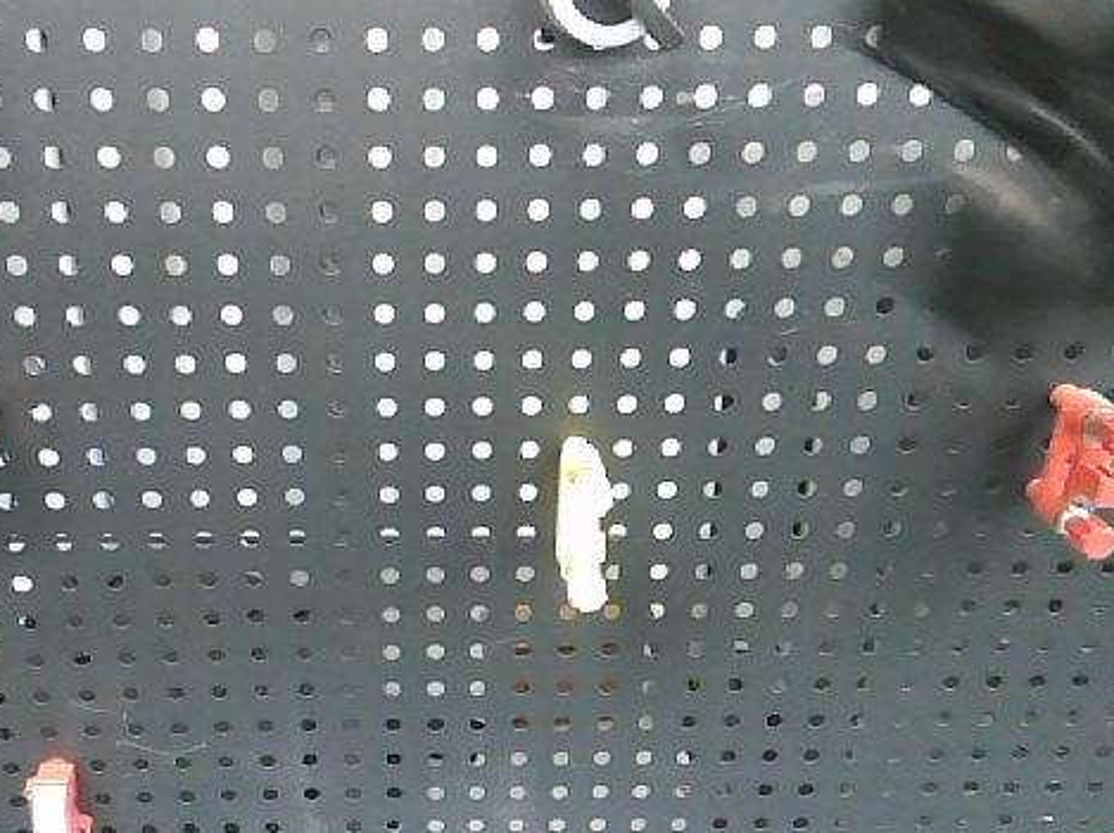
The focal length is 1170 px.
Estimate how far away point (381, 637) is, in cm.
42.0
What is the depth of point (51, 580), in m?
0.404
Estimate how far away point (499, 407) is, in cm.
38.2
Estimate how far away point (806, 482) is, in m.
0.397
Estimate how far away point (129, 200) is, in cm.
34.9
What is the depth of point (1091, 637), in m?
0.427
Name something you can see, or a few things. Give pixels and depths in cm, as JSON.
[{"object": "black perforated pegboard panel", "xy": [238, 537], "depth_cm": 40.0}]
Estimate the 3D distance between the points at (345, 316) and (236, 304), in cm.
3.4
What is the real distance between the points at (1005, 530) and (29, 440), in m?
0.334
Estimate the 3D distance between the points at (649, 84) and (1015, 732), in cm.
27.8
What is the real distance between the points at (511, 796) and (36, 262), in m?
0.255
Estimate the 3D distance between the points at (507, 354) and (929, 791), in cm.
24.4
